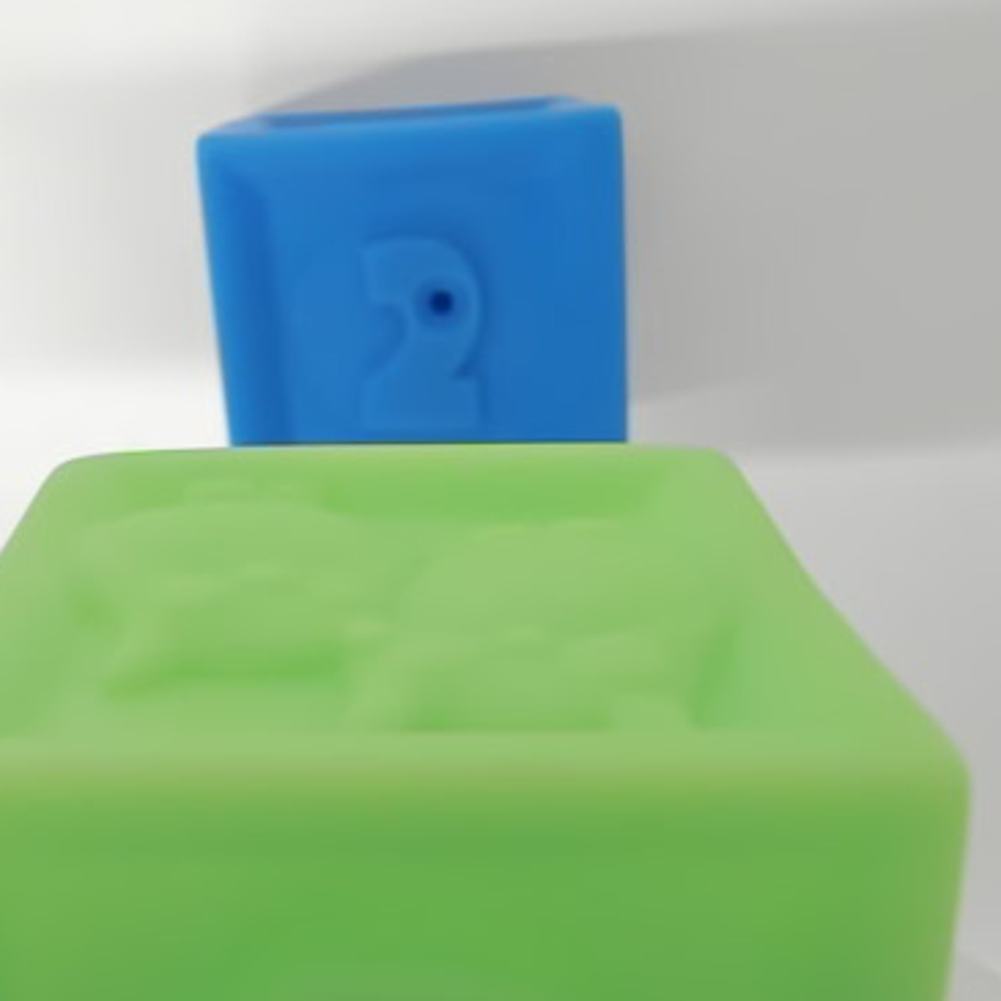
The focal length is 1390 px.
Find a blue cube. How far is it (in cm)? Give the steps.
Location: (415, 264)
Endpoints: (211, 276), (620, 269)
Apparent size = √((620 - 211)² + (276 - 269)²) = 409 px
Actual size ≈ 5.3 cm
Depth = focal length × actual size / apparent size = 1390 × 5.3 / 409 = 18.0 cm
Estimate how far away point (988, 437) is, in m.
0.24
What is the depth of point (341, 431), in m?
0.19
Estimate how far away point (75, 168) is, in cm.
22.9
